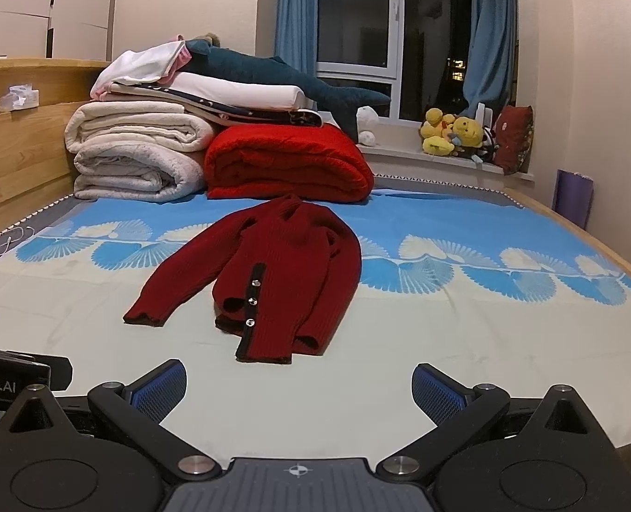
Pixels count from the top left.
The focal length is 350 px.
Which is more close to camera, the surface at (182, 509) or the surface at (72, 355)? Reply in plain English.
=> The surface at (182, 509).
Which is more close to camera, the surface at (471, 350) or the surface at (479, 48)? Reply in plain English.
=> The surface at (471, 350).
Which is more close to camera, the surface at (539, 390) or the surface at (147, 35)? Reply in plain English.
=> The surface at (539, 390).
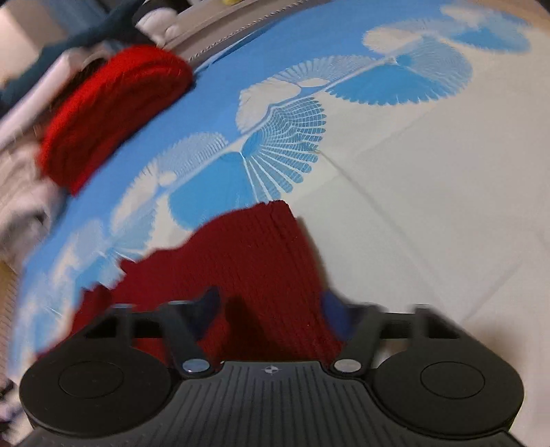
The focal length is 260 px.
Which is more close to camera, the surface at (169, 95) or the surface at (209, 183)? Reply in plain English.
=> The surface at (209, 183).
Which is more close to camera, the surface at (106, 240) or the surface at (378, 209)? Reply in plain English.
=> The surface at (378, 209).
Which is more close to camera, the surface at (126, 146) or the surface at (138, 73)? Reply in plain English.
=> The surface at (138, 73).
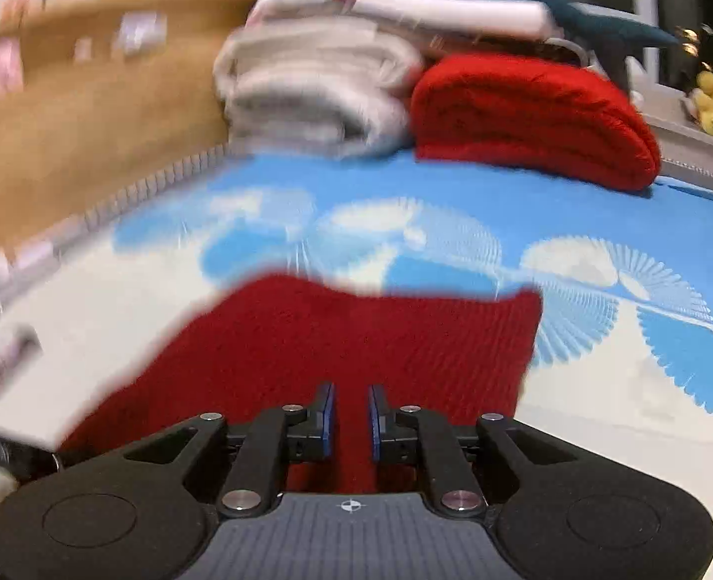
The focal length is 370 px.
Which is more close to camera, the surface at (577, 233) or the surface at (503, 158)? Reply in plain English.
=> The surface at (577, 233).
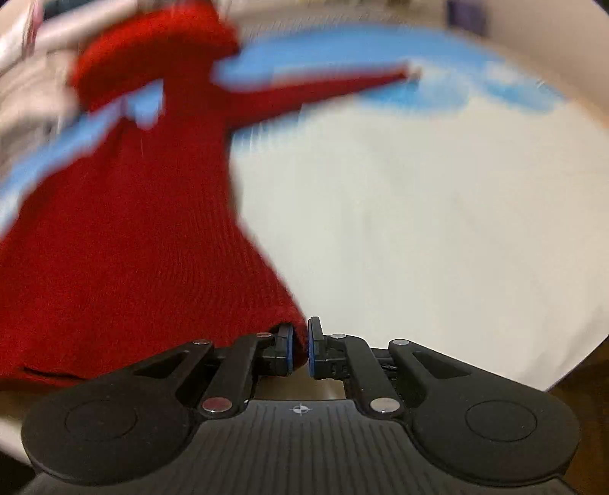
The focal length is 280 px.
Which is more close to camera, the surface at (273, 248) or the surface at (313, 158)? Reply in plain English.
=> The surface at (273, 248).
